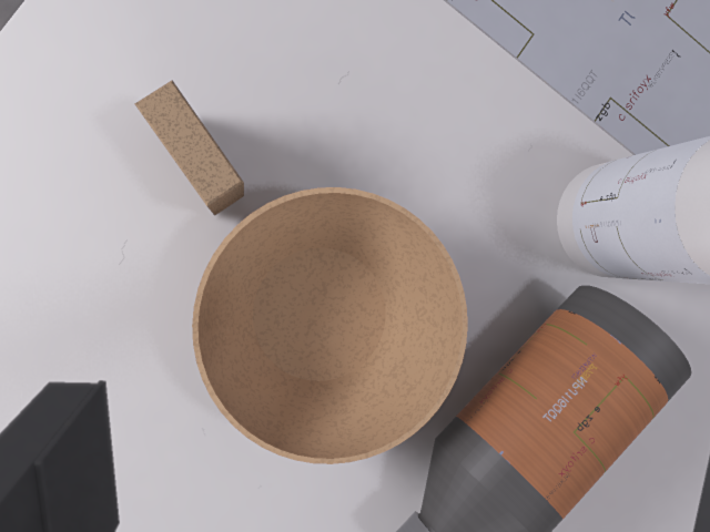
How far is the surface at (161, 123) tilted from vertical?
90 deg

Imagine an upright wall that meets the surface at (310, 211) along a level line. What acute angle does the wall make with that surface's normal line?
68 deg

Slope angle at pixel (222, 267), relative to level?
74 deg

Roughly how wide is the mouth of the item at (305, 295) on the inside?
9.9 centimetres

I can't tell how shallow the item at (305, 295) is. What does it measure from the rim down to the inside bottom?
4.7 centimetres

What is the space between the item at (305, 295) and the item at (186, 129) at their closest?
1.0 centimetres

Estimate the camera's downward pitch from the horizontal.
80 deg

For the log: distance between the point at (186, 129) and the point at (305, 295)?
9.5 centimetres

